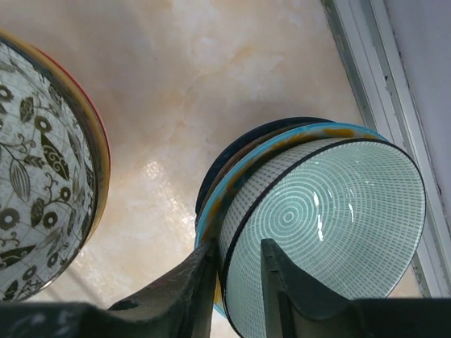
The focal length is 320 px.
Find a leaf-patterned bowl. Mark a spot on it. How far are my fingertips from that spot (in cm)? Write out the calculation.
Where the fingertips would meet: pixel (238, 239), depth ~ 14.9 cm
Leaf-patterned bowl: pixel (48, 152), depth ~ 15.9 cm
Forward = object depth - fingertip depth = 15.9 - 14.9 = 1.0 cm
Right of the fingertips ~ -9.7 cm
Down from the fingertips ~ -4.2 cm
Distance = sqrt(forward**2 + right**2 + down**2) = sqrt(1.0**2 + (-9.7)**2 + (-4.2)**2) = 10.6 cm
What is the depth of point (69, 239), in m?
0.137
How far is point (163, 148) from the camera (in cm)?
21.8
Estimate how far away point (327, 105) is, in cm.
21.8
